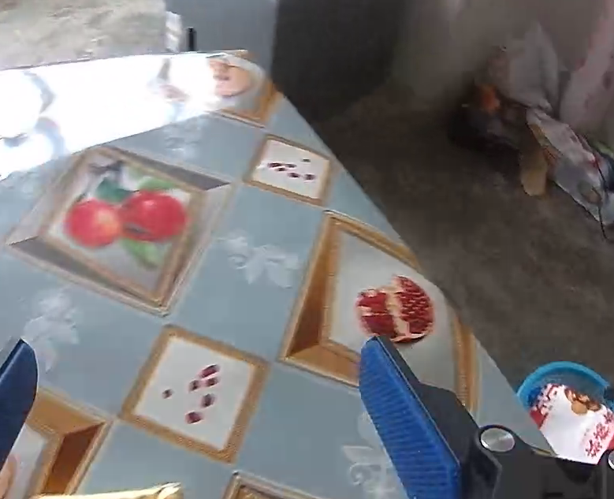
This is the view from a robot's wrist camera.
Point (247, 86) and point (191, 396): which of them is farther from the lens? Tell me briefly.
Point (247, 86).
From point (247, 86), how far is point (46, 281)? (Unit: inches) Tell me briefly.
Roughly 11.6 in.
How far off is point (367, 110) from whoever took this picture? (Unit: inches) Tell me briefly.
53.1 in from the camera.
